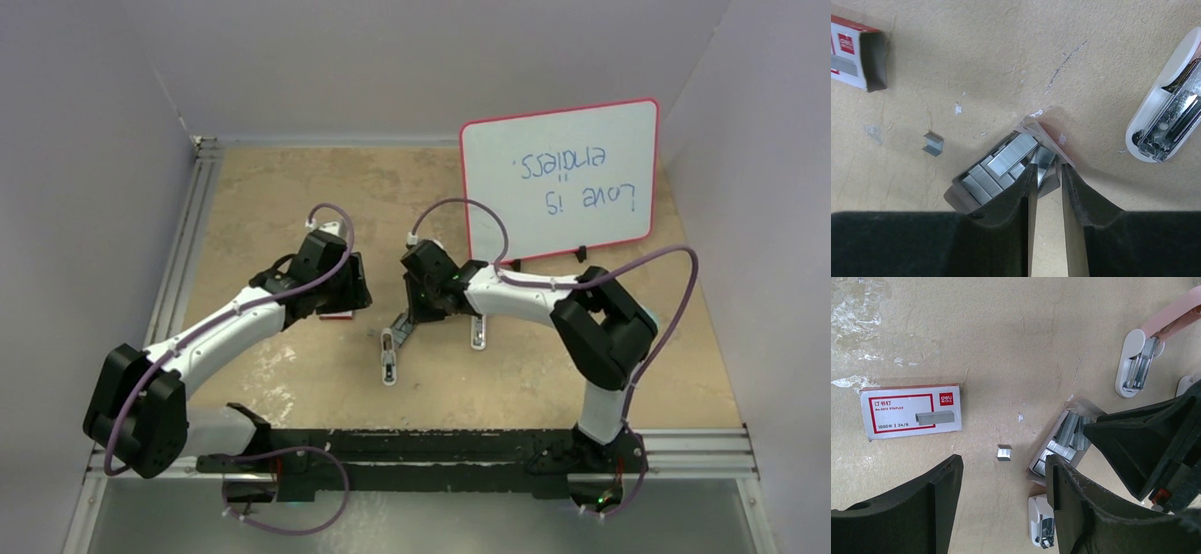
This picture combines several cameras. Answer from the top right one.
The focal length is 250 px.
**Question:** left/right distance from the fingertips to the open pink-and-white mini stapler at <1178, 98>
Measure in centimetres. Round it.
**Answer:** Right: 6 cm

